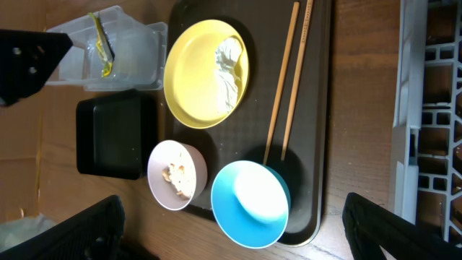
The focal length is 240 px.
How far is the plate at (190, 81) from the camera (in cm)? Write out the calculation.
Actual span ≈ 18.2 cm
Opposite edges: (206, 20), (206, 127)
Span in pixels = 127 - 20 = 107 px
Distance from the camera = focal length · actual span / span in pixels = 240 · 18.2 / 107 = 40.8 cm
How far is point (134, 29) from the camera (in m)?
0.432
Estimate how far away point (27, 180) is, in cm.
81.0
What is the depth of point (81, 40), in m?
0.591
